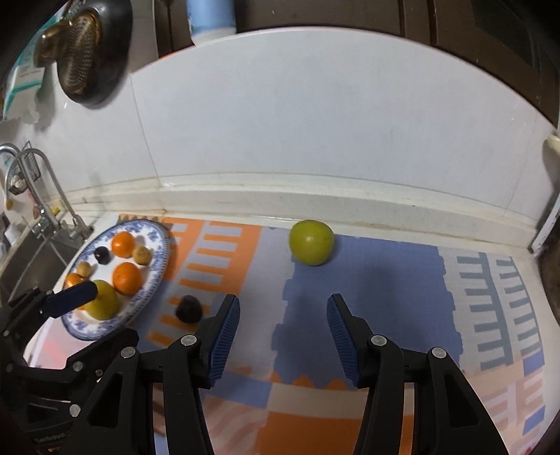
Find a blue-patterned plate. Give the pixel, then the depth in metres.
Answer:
[159, 277], 0.219 metres

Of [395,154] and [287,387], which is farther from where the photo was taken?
[395,154]

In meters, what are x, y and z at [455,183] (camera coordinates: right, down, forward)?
(0.233, -0.078, 0.216)

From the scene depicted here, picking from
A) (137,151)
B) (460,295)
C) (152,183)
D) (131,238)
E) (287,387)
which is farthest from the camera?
(152,183)

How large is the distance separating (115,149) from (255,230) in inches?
12.04

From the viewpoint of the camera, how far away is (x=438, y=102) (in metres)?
0.156

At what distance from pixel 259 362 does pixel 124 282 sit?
6.77 inches

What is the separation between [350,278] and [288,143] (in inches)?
6.72

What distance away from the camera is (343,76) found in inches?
6.68

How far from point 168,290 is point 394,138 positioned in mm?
316

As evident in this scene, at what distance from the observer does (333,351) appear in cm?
16.7

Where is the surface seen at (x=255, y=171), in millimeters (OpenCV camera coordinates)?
(-37, -93, 276)

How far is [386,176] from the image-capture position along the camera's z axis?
24.2 cm

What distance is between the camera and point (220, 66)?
17.8 cm

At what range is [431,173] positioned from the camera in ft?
0.719

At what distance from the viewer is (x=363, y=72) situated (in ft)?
0.527

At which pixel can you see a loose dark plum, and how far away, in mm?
[188, 308], 182 mm

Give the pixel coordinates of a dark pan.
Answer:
[84,53]

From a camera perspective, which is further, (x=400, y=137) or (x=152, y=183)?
(x=152, y=183)

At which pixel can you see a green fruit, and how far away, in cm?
(310, 242), 21.1 cm

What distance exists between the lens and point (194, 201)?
31.0cm
